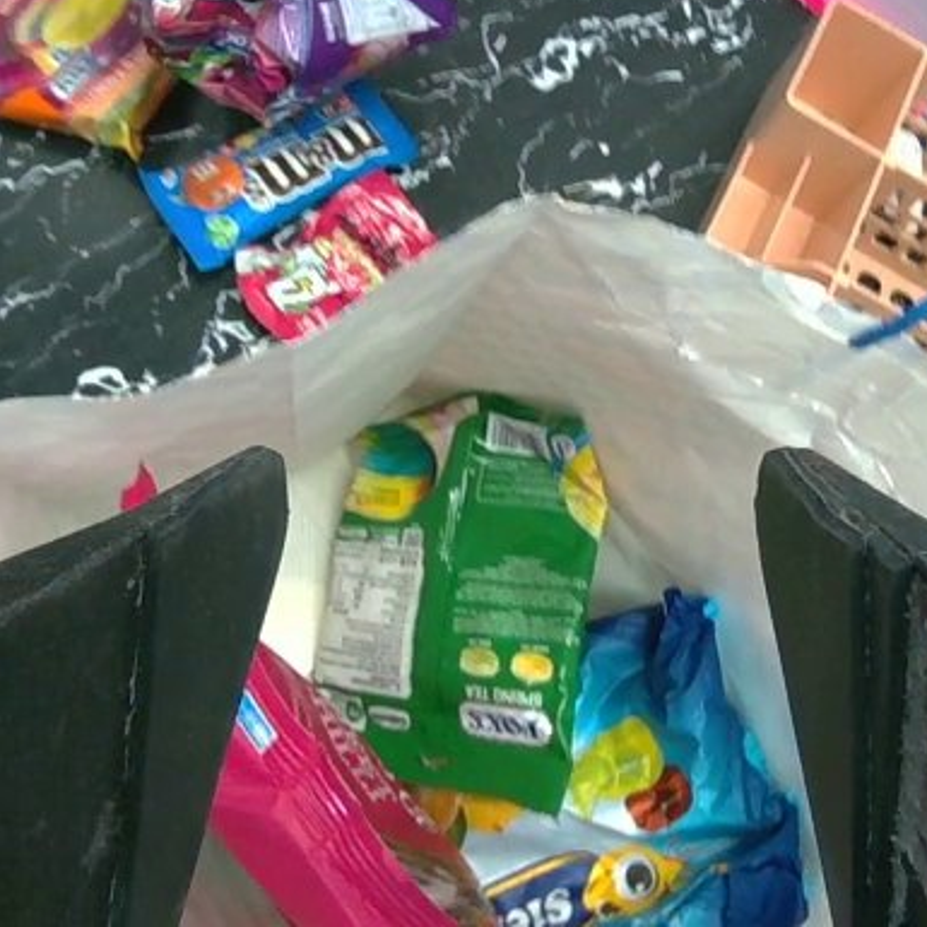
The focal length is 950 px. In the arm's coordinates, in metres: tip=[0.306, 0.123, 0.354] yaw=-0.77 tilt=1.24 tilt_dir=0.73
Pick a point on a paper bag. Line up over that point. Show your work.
Paper bag: pixel (598, 304)
Going straight down, the gripper lands at: (397, 616)
Offset right in the picture ≈ 0.044 m
Offset up in the picture ≈ 0.077 m
Picture right, in the arm's axes = (cos(yaw), sin(yaw)) = (cos(-0.77), sin(-0.77)) = (0.718, -0.696)
Picture up, in the arm's axes = (-sin(yaw), cos(yaw)) = (0.696, 0.718)
Move = offset right × picture right + offset up × picture up = 0.044 × (0.718, -0.696) + 0.077 × (0.696, 0.718) = (0.085, 0.025) m
Goal = tip + move = (0.306, 0.123) + (0.085, 0.025) = (0.391, 0.148) m
Distance to move = √(0.085² + 0.025²) = 0.089 m
Lined up already (within 0.02 m)? 0.089 ≥ 0.02, so no
